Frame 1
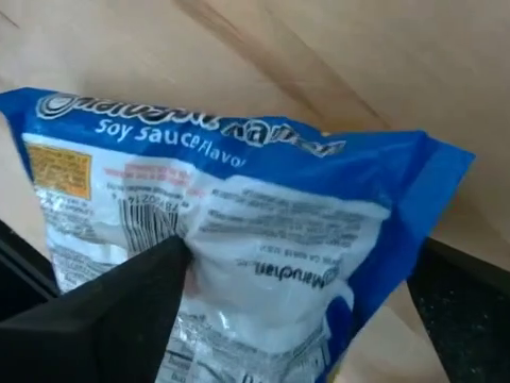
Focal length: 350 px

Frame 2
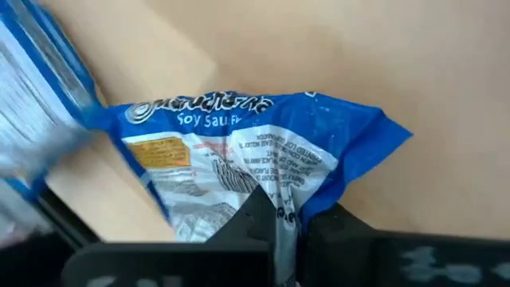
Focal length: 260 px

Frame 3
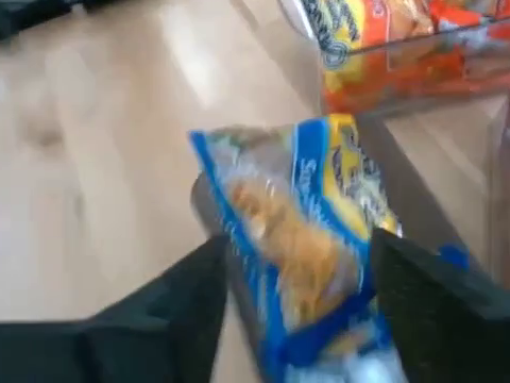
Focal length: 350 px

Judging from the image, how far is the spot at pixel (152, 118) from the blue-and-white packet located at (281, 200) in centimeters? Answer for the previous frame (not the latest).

7.1

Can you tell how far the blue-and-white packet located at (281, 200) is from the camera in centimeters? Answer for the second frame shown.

8.2

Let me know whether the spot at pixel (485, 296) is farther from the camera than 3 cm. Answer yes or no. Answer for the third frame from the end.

Yes.

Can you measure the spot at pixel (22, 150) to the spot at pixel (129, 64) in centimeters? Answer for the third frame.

15.9

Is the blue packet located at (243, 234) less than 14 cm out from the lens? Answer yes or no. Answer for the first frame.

Yes.

